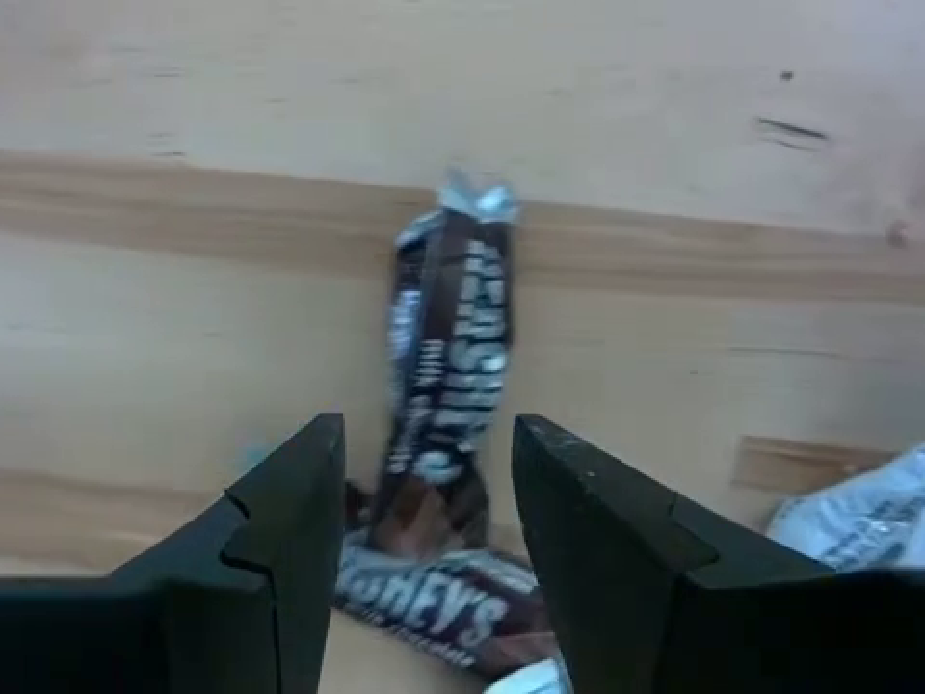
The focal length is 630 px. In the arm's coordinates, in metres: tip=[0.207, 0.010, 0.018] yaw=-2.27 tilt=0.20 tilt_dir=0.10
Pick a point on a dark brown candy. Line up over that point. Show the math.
Dark brown candy: pixel (438, 394)
Spot straight below the gripper: (448, 422)
Gap right in the picture ~ -0.002 m
Gap up in the picture ~ 0.007 m
Picture right, in the arm's axes = (cos(yaw), sin(yaw)) = (cos(-2.27), sin(-2.27)) = (-0.644, -0.765)
Picture up, in the arm's axes = (-sin(yaw), cos(yaw)) = (0.765, -0.644)
Move = gap right * picture right + gap up * picture up = -0.002 * (-0.644, -0.765) + 0.007 * (0.765, -0.644) = (0.007, -0.003) m
New position = tip + move = (0.207, 0.010) + (0.007, -0.003) = (0.214, 0.007) m
Length of the move = sqrt(0.007**2 + (-0.003)**2) = 0.008 m
Lined up already (within 0.02 m)? 0.008 < 0.02, so yes
